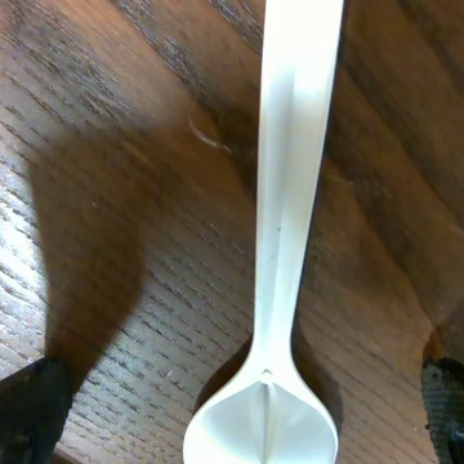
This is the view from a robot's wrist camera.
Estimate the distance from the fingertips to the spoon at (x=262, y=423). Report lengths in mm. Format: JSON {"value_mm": 13}
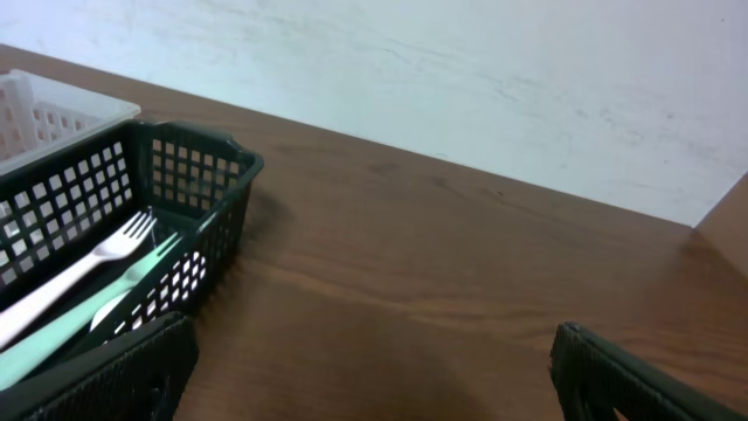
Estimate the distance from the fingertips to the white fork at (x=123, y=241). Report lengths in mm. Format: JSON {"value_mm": 304}
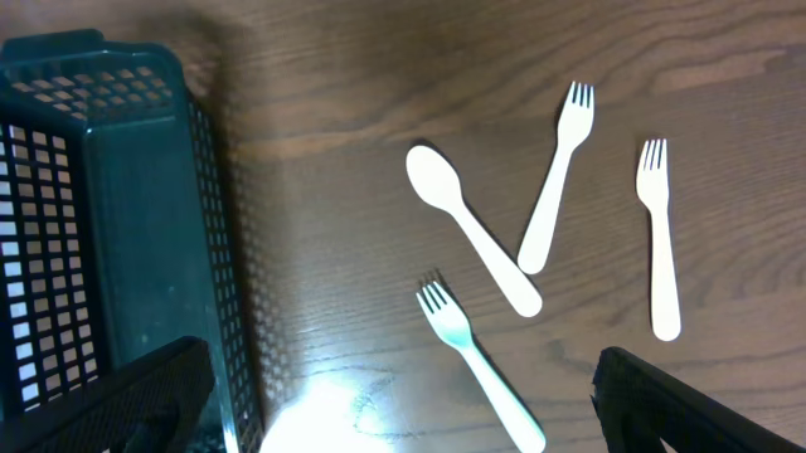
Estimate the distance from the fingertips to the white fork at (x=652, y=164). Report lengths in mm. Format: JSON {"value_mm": 321}
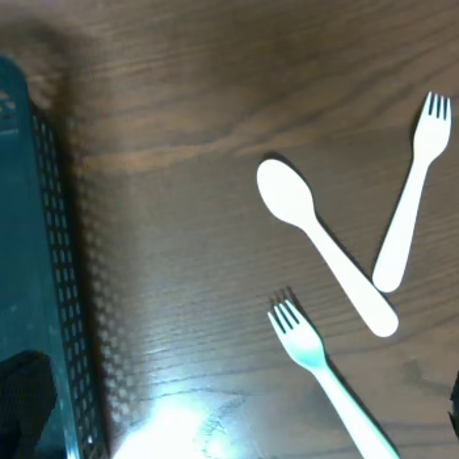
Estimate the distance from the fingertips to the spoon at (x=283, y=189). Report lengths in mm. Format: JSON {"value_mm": 234}
